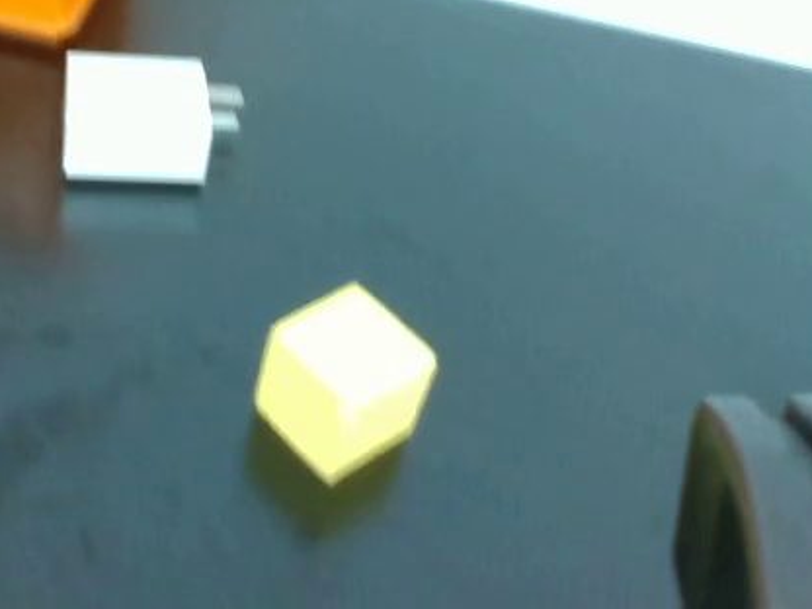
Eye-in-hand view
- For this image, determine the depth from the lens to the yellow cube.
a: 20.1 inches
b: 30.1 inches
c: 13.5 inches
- c: 13.5 inches
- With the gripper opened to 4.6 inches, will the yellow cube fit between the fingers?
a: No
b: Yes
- b: Yes
